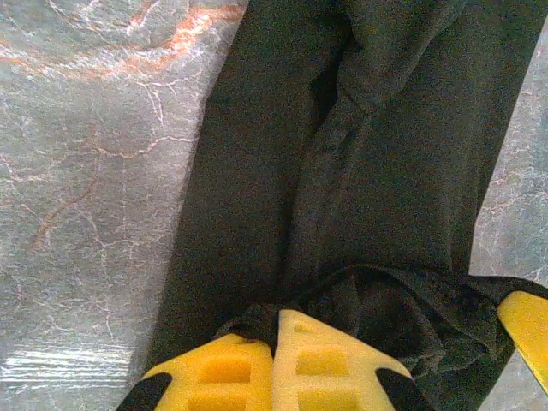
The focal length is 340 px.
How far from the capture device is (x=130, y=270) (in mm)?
127

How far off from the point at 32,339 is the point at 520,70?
0.273 metres

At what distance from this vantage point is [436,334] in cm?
14.0

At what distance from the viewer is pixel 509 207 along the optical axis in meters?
0.225

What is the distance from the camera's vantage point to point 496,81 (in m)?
0.187

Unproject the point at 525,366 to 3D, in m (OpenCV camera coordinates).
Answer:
(0.210, 0.132, 0.275)

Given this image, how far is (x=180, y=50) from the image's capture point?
0.120m

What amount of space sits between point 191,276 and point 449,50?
0.538ft

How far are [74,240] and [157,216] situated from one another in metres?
0.029

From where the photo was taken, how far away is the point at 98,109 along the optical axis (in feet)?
0.369

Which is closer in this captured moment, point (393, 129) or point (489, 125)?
point (393, 129)

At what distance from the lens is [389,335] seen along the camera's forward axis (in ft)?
0.446

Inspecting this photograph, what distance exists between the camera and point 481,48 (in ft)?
0.578

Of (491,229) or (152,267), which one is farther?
(491,229)

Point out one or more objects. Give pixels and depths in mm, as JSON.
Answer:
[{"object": "black t-shirt", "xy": [369, 154], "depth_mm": 159}]

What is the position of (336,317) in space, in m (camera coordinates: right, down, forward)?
(0.025, 0.042, 0.128)

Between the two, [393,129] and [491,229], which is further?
[491,229]

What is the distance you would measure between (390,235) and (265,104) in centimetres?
9.1
